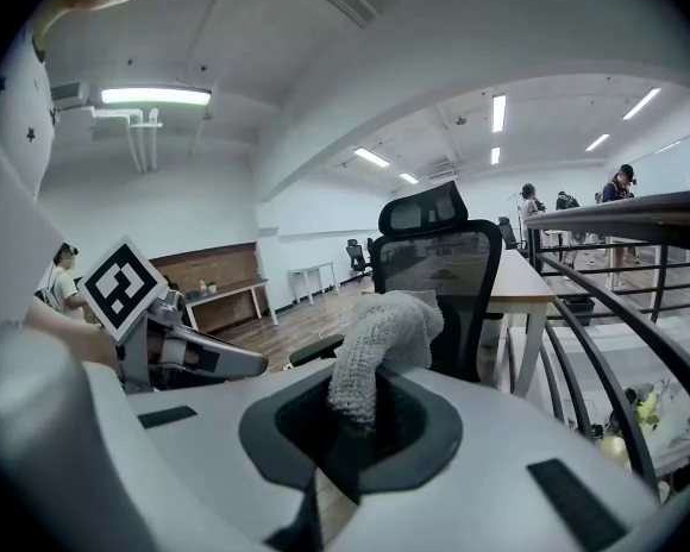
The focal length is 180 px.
Measured from the camera, the grey knitted cloth at x=381, y=331 is 10 cm away.
A string stretched from the grey knitted cloth at x=381, y=331 to point x=413, y=307 would measure 3 cm.
Looking through the camera, point x=337, y=312 is about 277 cm away.
How much farther point x=344, y=277 is than point x=255, y=295 from the camera: 162 cm.
The z-distance from the camera to point x=275, y=195 is 279 cm.
The camera depth at point x=413, y=307 is 11 cm.
Along the camera's viewing axis, point x=405, y=239 is 64 cm out.
